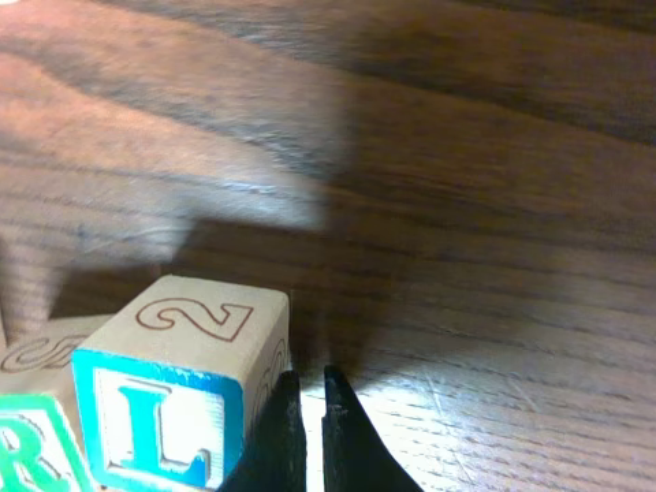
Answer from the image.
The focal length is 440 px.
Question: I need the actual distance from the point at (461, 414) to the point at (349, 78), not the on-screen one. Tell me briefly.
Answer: Best guess: 7.3cm.

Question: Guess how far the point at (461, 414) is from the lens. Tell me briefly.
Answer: About 9.7cm from the camera.

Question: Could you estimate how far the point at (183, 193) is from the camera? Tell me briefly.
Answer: I'd say 9.0cm.

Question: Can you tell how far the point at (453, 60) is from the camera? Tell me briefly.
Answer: 7.4cm or so.

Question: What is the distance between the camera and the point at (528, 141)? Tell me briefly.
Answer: Roughly 7.7cm from the viewpoint.

